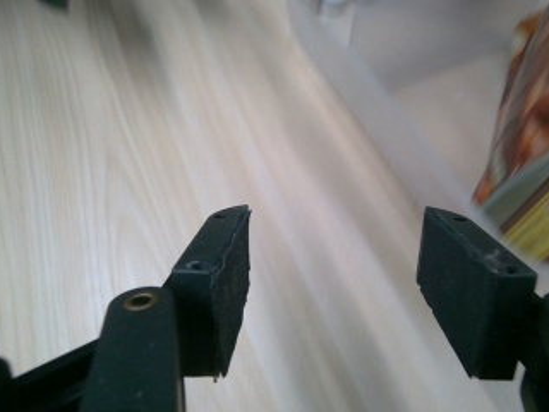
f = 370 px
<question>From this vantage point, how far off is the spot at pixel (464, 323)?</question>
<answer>I'd estimate 0.076 m.</answer>
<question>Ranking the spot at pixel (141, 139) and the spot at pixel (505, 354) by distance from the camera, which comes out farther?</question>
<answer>The spot at pixel (141, 139) is more distant.</answer>
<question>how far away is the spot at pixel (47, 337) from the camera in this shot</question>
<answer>0.170 m from the camera.</answer>
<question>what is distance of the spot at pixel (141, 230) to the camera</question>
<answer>It's roughly 0.190 m from the lens.</answer>
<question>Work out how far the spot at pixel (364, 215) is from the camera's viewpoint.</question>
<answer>I'd estimate 0.183 m.</answer>
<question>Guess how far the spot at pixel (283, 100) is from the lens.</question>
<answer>I'd estimate 0.222 m.</answer>
